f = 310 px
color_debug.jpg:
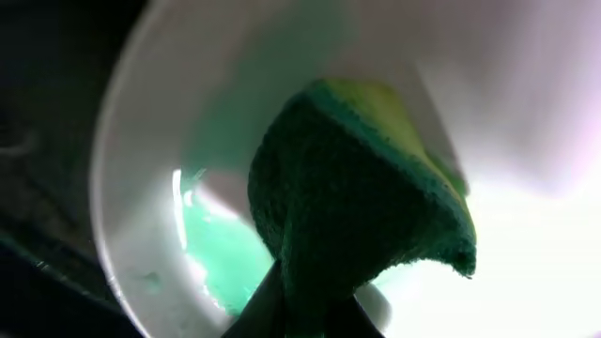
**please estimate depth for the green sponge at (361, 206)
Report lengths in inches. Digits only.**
2.7

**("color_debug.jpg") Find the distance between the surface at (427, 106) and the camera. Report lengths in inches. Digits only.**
3.2

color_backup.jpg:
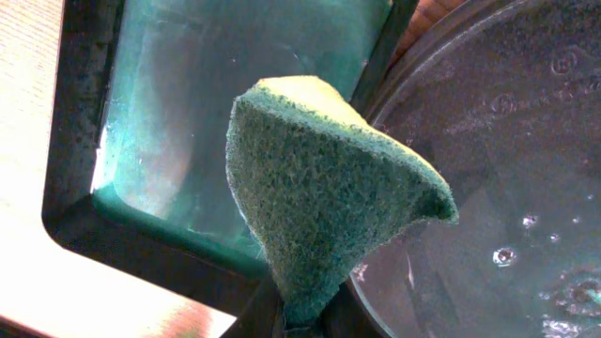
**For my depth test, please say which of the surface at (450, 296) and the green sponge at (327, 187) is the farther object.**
surface at (450, 296)

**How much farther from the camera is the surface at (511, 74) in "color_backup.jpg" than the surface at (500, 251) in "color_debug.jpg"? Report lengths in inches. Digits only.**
4.0

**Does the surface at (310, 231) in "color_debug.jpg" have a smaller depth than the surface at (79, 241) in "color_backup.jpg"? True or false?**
True

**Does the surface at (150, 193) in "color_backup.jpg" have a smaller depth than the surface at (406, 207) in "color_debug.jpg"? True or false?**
False

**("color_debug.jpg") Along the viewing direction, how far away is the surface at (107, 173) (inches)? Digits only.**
3.3

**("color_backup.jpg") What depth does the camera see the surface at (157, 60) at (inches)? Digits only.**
8.7

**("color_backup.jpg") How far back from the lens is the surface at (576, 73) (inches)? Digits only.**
7.7

